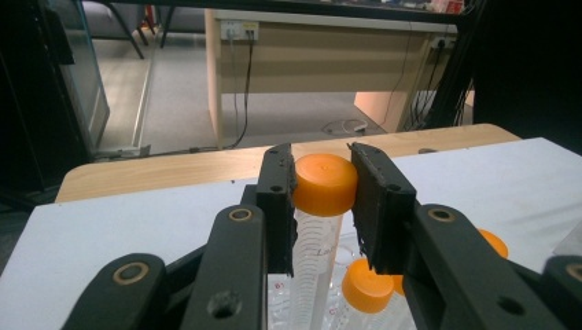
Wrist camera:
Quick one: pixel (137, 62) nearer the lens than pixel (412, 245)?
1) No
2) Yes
1)
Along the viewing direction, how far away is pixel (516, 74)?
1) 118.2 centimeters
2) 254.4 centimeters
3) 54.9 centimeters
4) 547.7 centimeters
1)
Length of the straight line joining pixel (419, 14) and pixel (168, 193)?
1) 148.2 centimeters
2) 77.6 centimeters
1)
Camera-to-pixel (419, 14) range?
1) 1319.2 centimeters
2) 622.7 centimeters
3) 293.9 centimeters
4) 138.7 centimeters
4)
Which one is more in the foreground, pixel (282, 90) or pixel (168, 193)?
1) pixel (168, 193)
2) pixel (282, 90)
1)
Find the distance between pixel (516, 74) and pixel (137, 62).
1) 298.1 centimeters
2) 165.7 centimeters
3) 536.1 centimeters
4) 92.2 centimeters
1)
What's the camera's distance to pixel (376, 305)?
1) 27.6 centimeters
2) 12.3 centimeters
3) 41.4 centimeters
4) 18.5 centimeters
2)
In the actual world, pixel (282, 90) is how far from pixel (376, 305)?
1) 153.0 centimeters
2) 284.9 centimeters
1)
